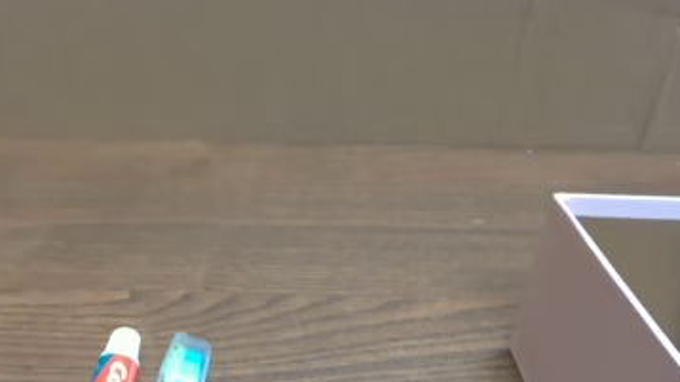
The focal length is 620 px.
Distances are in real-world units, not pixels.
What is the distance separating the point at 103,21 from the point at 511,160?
0.41 m

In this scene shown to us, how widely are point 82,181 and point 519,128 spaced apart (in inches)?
16.56

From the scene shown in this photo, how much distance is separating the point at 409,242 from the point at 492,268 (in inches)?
2.47

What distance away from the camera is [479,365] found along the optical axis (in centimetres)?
35.8

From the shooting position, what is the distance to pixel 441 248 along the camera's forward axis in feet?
1.53

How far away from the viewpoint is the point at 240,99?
1.947 feet

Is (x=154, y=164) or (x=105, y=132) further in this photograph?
(x=105, y=132)

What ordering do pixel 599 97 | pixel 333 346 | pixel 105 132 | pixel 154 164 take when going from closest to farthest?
pixel 333 346 < pixel 154 164 < pixel 105 132 < pixel 599 97

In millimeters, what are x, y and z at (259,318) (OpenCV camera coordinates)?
(-51, 79, 376)

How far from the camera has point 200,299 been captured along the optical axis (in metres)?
0.39

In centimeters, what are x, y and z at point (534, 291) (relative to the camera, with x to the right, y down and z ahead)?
(10.2, 5.4, 33.9)

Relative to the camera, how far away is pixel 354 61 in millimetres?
587

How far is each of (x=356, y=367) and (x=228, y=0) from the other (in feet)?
1.16

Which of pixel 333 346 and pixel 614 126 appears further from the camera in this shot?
pixel 614 126

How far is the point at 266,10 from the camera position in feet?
1.82

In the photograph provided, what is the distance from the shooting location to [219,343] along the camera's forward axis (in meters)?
0.35

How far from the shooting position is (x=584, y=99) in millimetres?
631

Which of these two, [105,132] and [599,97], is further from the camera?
[599,97]

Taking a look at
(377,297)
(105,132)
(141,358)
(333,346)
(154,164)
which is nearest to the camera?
(141,358)

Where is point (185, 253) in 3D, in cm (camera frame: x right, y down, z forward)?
(-11.2, 4.5, 43.3)

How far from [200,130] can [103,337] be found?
29.7cm

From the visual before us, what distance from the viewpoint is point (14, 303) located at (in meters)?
0.37

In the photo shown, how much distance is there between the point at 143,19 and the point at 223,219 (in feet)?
0.68
